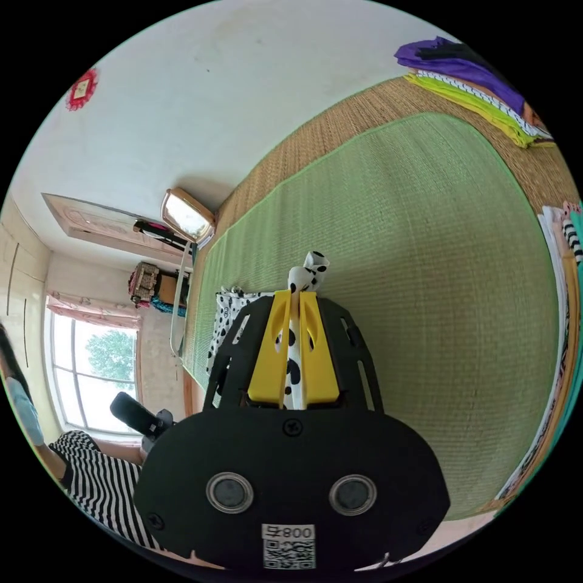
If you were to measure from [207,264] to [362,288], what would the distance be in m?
0.873

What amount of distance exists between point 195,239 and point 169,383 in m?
2.907

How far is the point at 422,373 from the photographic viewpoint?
0.536 ft

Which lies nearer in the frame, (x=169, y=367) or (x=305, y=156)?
(x=305, y=156)

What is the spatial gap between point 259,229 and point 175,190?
684 millimetres

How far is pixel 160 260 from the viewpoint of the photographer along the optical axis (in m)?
1.745

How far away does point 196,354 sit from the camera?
2.553 ft

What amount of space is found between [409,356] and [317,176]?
416mm

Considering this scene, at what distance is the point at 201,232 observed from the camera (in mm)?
1004

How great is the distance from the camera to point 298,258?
358 millimetres

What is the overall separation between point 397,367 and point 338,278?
165mm

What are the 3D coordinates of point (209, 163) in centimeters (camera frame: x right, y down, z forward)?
(-38.6, -61.1, 59.6)

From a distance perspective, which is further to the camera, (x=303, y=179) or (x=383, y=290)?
(x=303, y=179)

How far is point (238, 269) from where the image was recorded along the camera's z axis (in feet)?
1.837

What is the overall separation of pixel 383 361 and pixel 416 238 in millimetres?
176

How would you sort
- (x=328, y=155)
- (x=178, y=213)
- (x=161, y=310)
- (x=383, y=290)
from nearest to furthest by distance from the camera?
(x=383, y=290) → (x=328, y=155) → (x=178, y=213) → (x=161, y=310)

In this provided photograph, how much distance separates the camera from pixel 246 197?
0.642 meters

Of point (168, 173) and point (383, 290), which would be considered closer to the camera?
point (383, 290)

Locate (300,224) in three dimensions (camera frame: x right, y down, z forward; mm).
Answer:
(18, -164, 372)

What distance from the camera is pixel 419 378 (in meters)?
0.164

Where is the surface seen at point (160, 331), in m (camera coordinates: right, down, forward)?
(-2.309, 0.626, 2.414)

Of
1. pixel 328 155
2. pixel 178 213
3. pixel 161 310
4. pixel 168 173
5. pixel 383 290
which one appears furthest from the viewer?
pixel 161 310

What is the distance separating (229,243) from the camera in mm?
671
